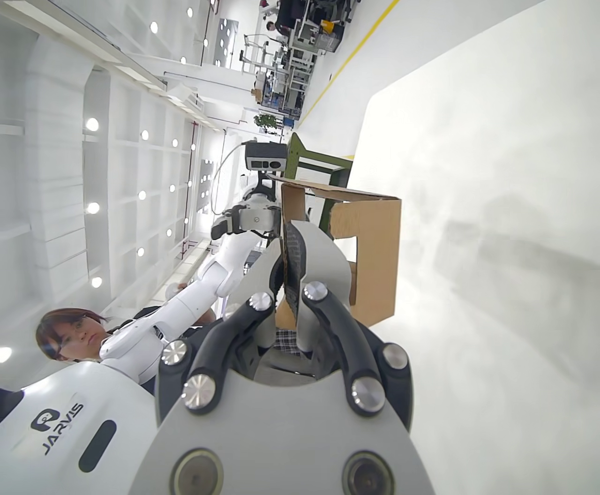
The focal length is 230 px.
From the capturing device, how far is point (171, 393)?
0.062 m

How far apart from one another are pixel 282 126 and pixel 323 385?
688.7 centimetres

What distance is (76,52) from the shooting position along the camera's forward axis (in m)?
3.194

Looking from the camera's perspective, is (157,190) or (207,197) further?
(207,197)

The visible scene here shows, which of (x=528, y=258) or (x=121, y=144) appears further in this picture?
(x=121, y=144)

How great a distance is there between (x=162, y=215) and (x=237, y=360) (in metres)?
7.156

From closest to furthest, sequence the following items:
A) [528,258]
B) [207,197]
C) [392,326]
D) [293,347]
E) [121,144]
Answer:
[528,258]
[392,326]
[293,347]
[121,144]
[207,197]

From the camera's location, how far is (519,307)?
0.650 feet

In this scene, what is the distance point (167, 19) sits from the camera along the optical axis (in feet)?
15.205

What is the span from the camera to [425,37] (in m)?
1.420

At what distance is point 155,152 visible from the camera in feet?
18.183

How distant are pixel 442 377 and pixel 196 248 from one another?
782.9 centimetres

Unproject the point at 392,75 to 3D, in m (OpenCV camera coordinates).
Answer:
(0.862, -1.364, 1.824)

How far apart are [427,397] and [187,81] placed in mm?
6708

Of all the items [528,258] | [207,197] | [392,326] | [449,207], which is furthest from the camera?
[207,197]

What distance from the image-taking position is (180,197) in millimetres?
6916

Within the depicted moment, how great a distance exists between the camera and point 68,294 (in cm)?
384.1

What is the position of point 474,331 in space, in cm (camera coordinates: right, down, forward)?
(21.1, 11.0, 24.1)

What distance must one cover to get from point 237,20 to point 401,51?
20.846 ft

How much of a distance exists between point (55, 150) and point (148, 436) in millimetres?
4875

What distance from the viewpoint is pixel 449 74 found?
329mm

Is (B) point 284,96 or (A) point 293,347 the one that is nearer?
(A) point 293,347

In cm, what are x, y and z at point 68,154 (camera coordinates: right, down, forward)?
(-370.5, -134.9, 350.9)
